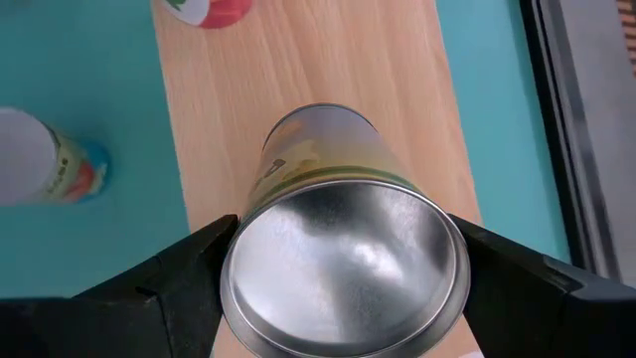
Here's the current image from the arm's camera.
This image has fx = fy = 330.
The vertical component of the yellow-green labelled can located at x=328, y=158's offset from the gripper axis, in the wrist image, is 0.030 m up.
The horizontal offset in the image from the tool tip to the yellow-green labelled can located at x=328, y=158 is 0.007 m left.
